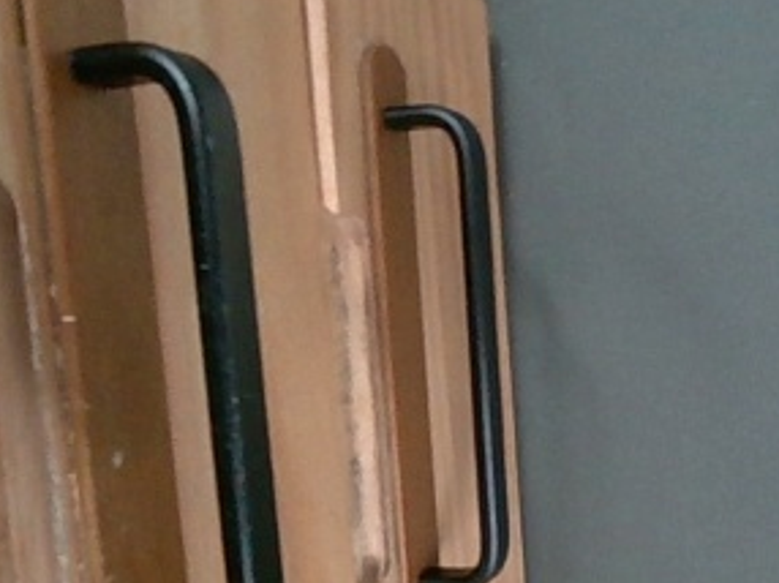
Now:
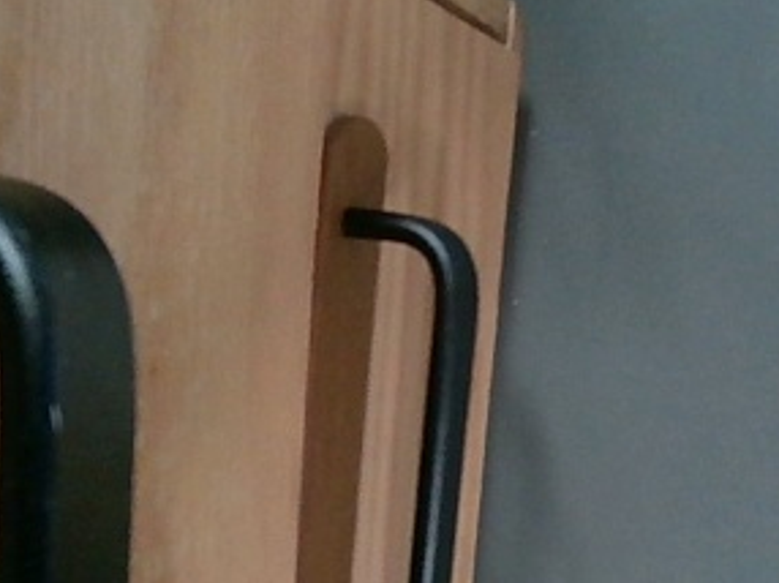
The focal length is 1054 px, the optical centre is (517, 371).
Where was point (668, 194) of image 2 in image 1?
[613, 90]
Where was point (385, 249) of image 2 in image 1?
[413, 141]
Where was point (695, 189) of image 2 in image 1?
[633, 82]
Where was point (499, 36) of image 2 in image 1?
out of view
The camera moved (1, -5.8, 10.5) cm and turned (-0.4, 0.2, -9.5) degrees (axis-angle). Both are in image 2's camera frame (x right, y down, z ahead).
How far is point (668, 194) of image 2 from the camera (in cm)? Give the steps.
Match in image 1: (613, 90)
Lens distortion: small
Without the rotation = (613, 90) rotated by (0.4, -0.2, 9.5) degrees = (655, 102)
Disparity in y = 102 - 194 = -92 px
Pixels from centre = 102 - 371 = -269 px
Depth = (focal length * move down - pixels from centre * move ahead) / disparity = (1054 * (-5.8) - (-269) * 10.5) / (-92) = (-6113.2 - (-2824.5)) / (-92) = -3288.7 / (-92) = 35.7 cm
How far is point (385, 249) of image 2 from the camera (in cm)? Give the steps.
Match in image 1: (413, 141)
Lens distortion: small
Without the rotation = (413, 141) rotated by (0.4, -0.2, 9.5) degrees = (449, 119)
Disparity in y = 119 - 249 = -130 px
Pixels from centre = 119 - 371 = -252 px
Depth = (focal length * move down - pixels from centre * move ahead) / disparity = (1054 * (-5.8) - (-252) * 10.5) / (-130) = (-6113.2 - (-2646)) / (-130) = -3467.2 / (-130) = 26.7 cm
